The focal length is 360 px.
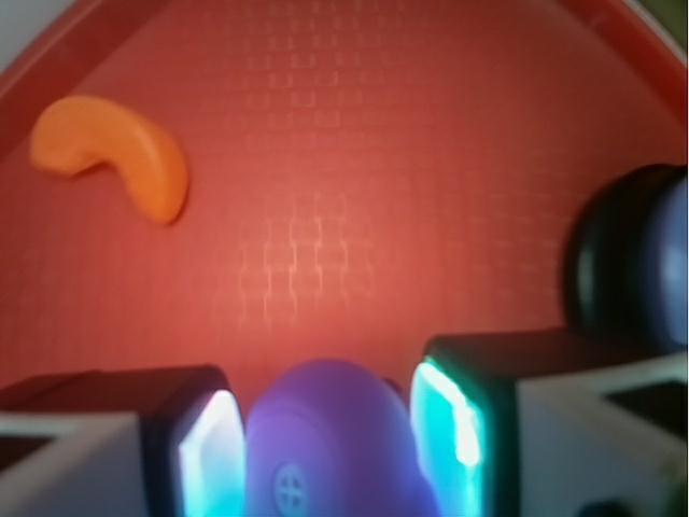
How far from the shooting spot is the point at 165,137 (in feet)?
0.381

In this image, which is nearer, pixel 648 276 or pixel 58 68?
pixel 648 276

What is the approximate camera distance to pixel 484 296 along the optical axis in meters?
0.118

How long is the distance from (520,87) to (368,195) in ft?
0.239

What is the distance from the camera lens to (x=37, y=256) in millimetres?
121

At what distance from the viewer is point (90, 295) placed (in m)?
0.119

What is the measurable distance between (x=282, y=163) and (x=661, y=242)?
11.6cm

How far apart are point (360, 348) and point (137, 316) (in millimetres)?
76

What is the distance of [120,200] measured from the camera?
0.123 meters

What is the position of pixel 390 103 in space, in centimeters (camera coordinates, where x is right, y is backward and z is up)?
(2.3, -12.7, 5.8)

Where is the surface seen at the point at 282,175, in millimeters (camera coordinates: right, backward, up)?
(-16, -124, 31)

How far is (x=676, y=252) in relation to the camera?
85mm

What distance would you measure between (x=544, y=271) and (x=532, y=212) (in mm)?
21

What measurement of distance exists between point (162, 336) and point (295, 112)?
91 millimetres

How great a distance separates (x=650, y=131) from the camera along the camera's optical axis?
127 mm

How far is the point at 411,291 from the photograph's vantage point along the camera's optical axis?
0.118 meters

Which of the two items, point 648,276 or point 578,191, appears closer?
point 648,276

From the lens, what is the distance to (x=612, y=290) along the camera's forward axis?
99 millimetres

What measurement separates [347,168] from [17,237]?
0.404ft

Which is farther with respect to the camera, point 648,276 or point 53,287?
point 53,287

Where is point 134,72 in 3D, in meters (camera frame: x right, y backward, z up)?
(-0.074, -0.130, 0.073)
